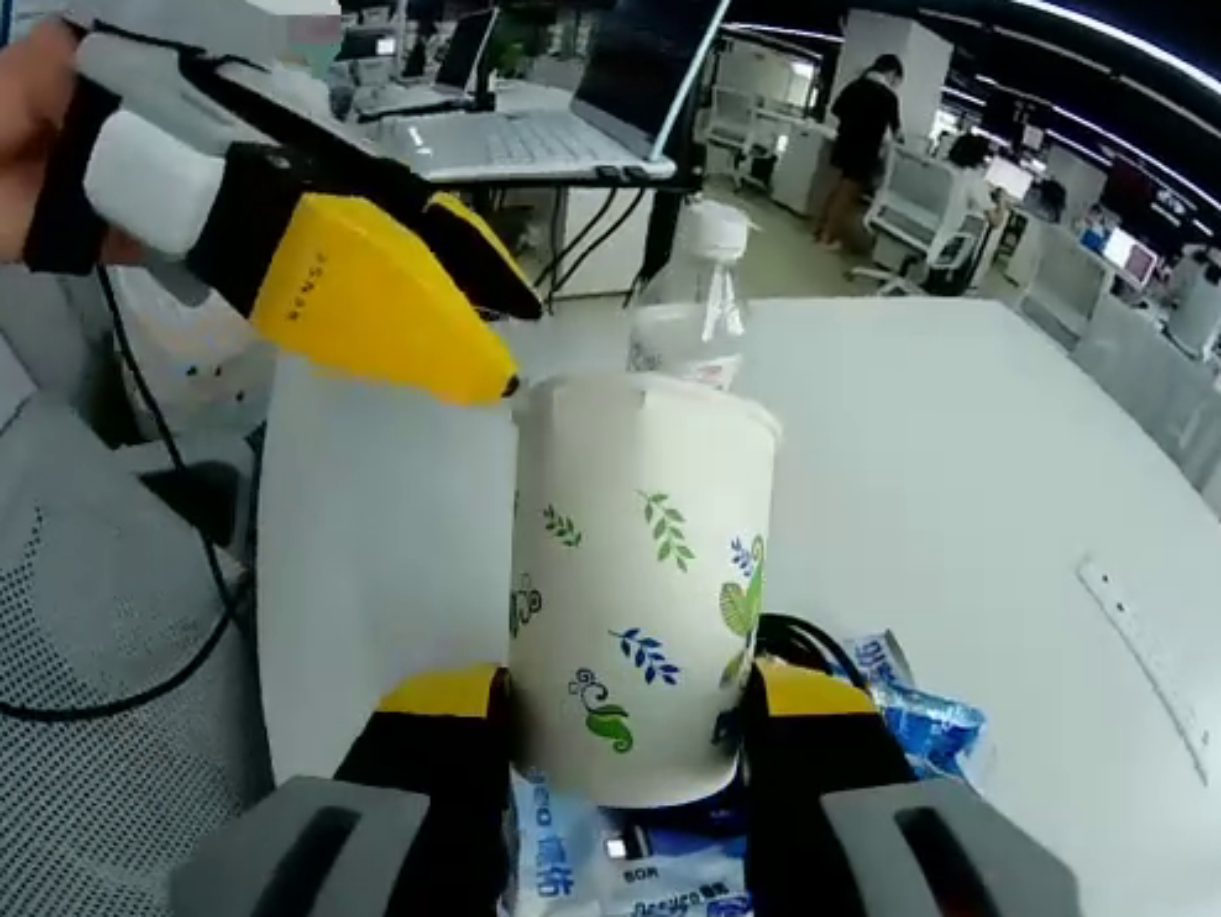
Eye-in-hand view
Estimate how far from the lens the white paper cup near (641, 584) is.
It's roughly 0.086 m from the lens.
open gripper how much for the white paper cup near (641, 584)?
Close to 0.049 m.
